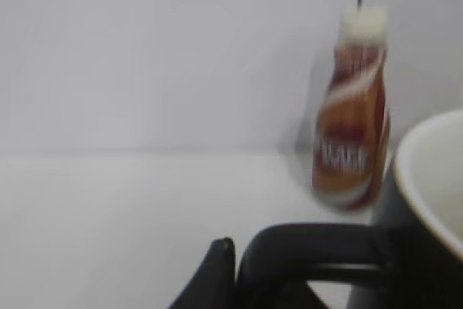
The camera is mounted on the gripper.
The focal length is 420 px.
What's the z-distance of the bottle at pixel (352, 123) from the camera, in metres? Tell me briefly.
In this image, the depth of the bottle at pixel (352, 123) is roughly 0.309 metres.
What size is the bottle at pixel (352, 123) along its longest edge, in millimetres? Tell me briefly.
In real life, the bottle at pixel (352, 123) is about 153 millimetres long.
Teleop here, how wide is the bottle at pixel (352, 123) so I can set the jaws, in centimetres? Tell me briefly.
The bottle at pixel (352, 123) has a width of 4.6 centimetres.
